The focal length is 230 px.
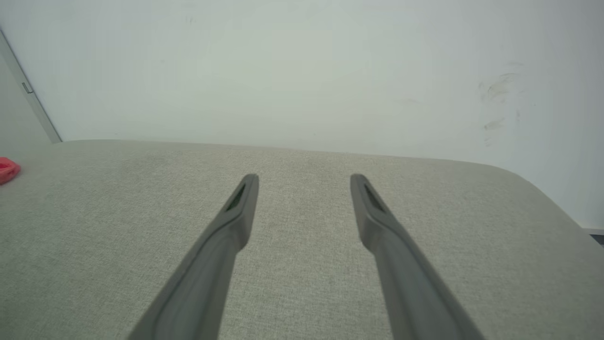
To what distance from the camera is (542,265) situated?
233mm

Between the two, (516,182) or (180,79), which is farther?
(180,79)

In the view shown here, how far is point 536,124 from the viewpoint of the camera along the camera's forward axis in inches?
21.24

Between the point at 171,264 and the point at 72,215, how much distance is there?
19.0 cm

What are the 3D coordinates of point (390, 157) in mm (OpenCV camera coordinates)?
(179, -18, 458)

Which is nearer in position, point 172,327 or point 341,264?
point 172,327

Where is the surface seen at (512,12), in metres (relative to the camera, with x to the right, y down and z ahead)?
(0.437, -0.319, 0.445)

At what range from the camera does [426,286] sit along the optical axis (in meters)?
0.059

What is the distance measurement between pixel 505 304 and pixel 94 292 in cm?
39.1

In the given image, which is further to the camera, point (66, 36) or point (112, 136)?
point (112, 136)

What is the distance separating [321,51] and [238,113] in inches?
11.10

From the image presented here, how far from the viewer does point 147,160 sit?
0.433 m

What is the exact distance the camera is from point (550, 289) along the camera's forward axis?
209 mm

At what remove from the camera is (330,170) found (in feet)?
1.308

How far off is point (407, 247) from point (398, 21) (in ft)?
1.868

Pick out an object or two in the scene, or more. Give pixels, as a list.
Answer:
- garment (6, 170)

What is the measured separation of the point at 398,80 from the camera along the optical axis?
54.7cm

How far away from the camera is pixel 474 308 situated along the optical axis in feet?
0.649
